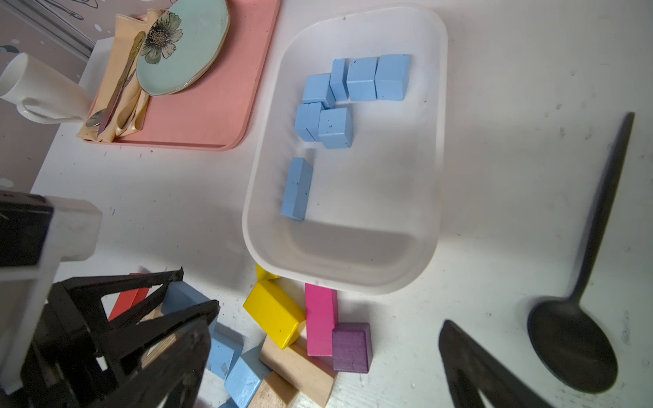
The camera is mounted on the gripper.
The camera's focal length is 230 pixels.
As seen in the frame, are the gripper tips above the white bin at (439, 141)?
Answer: no
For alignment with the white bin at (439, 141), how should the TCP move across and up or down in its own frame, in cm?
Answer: right 8.5 centimetres, up 4.9 centimetres
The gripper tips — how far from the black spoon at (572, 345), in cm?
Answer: 18.8 centimetres
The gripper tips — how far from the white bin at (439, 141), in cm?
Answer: 14.7 centimetres
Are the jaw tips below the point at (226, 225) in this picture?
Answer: yes
